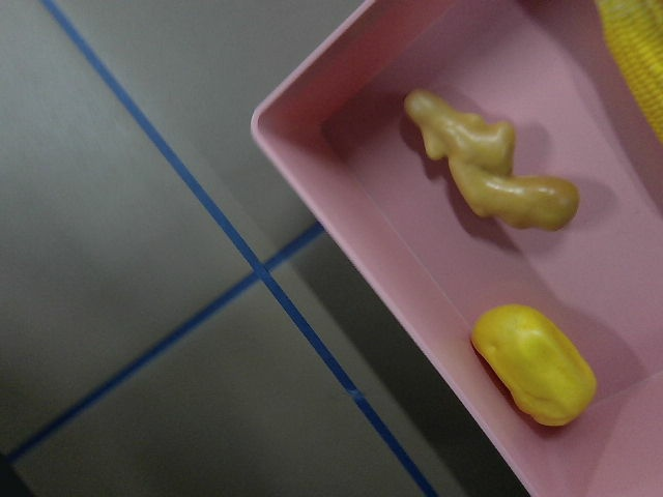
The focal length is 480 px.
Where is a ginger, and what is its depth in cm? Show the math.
Position in the image: (491, 177)
Endpoints: (412, 92), (556, 229)
Size in pixels = √((556 − 412)² + (229 − 92)²) = 199 px
Physical size ≈ 13.7 cm
Distance = focal length × physical size ÷ size in pixels = 480 × 13.7 ÷ 199 = 33.0 cm
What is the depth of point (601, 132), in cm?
32.5
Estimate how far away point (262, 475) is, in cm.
46.4
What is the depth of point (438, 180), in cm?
35.7
